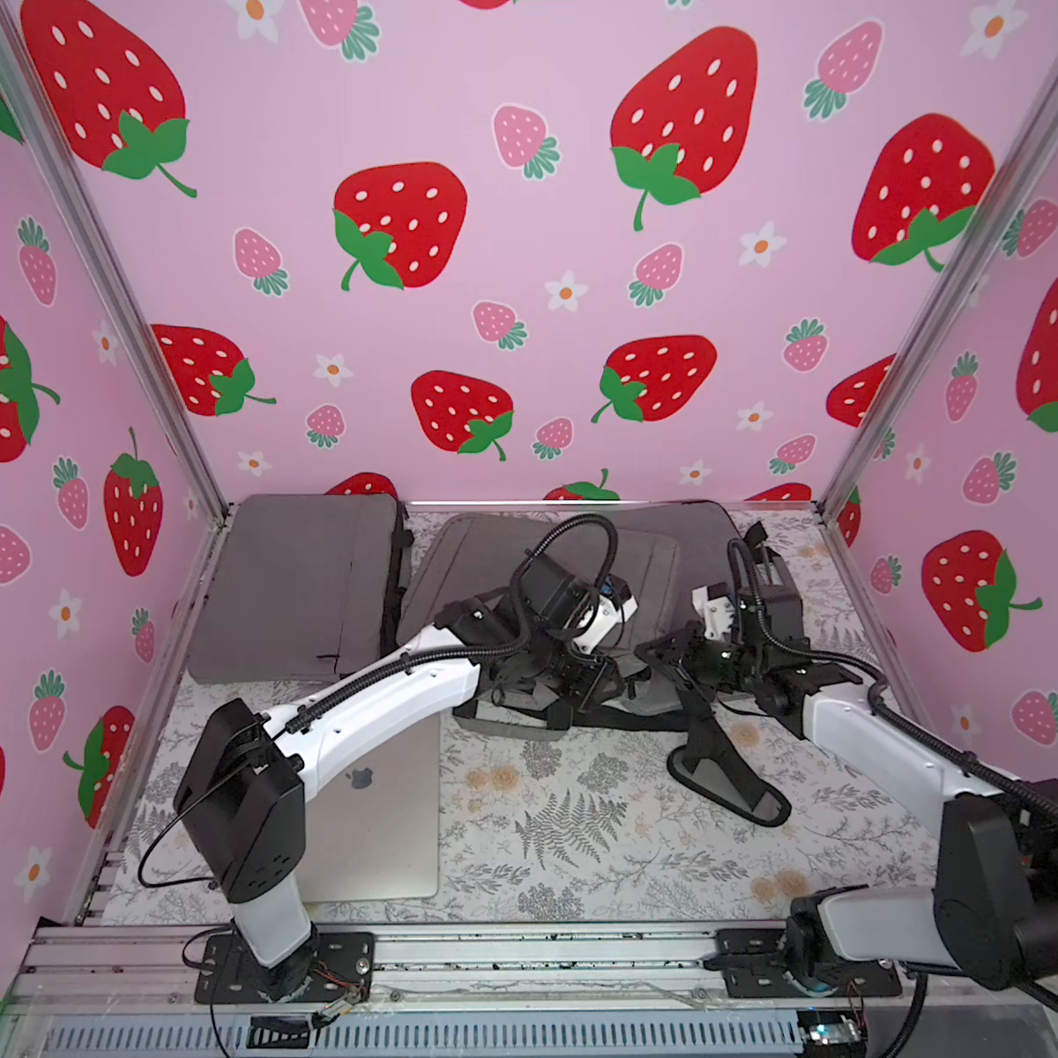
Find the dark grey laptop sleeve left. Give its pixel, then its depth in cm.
(293, 567), 112.4 cm
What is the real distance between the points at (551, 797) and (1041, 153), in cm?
101.4
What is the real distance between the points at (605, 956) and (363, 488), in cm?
87.4
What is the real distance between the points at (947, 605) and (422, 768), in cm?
81.1
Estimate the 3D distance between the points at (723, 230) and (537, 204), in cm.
26.0
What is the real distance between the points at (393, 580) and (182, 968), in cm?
60.3
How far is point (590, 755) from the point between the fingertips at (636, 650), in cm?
17.4
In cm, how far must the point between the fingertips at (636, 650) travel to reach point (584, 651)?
19.5
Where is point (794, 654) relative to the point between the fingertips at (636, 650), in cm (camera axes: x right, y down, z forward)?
13.2, -1.8, -17.8
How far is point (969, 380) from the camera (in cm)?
91.7
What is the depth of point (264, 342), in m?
1.009
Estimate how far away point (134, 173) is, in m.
0.822
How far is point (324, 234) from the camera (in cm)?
88.7
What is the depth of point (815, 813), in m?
0.872
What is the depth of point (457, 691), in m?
0.558
